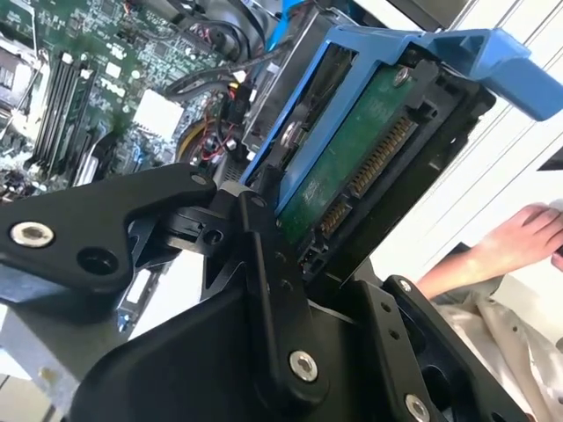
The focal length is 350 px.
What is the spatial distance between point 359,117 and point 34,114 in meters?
0.423

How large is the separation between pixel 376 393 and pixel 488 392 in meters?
0.034

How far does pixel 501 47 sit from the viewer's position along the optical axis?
7.3 centimetres

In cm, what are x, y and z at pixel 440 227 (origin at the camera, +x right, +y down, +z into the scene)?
(22.7, 2.5, 49.3)

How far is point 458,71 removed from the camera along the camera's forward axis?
8.6 cm

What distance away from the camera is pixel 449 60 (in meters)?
0.089

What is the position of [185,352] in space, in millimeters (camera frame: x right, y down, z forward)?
(-18, 27, 65)

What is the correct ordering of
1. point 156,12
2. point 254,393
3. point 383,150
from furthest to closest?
point 156,12, point 383,150, point 254,393

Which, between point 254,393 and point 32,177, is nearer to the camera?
point 254,393

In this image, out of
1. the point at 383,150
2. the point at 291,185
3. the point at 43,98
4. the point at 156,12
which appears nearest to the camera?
the point at 383,150

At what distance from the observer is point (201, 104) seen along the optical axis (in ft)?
1.254

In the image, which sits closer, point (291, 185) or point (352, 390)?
point (352, 390)

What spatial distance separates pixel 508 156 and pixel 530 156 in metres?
0.027

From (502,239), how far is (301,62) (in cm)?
55.2

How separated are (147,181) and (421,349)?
94mm

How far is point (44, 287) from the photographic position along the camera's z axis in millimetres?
61

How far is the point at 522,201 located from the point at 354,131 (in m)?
0.586

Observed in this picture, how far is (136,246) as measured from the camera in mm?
93

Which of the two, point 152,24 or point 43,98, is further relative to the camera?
point 43,98

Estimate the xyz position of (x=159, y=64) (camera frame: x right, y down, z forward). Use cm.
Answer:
(-12.8, -15.3, 36.6)

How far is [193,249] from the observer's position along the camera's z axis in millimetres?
107

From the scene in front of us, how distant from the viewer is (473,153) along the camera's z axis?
43.3 centimetres

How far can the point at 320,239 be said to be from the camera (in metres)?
0.108
